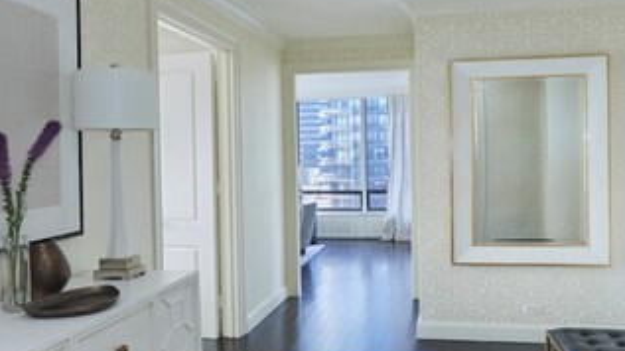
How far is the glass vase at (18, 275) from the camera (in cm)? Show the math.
Edges: (20, 237), (20, 313)
True size ≈ 23.0 cm
Size in the image = 313 - 237 = 76 px
Focal length ≈ 700 px
Depth = focal length × true size / size in the image = 700 × 23.0 / 76 = 211.8 cm
